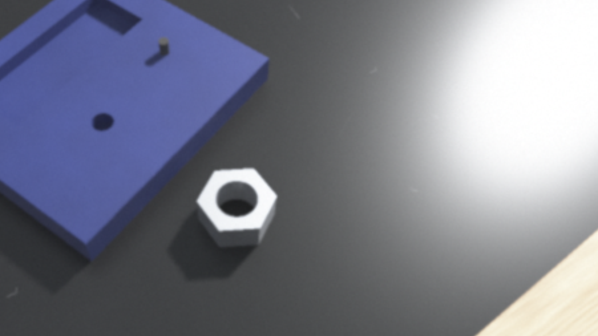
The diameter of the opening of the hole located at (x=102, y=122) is 0.5 inches.
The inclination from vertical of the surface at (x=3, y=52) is 89°.
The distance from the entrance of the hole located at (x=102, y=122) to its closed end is 0.3 inches.
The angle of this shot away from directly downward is 34°.
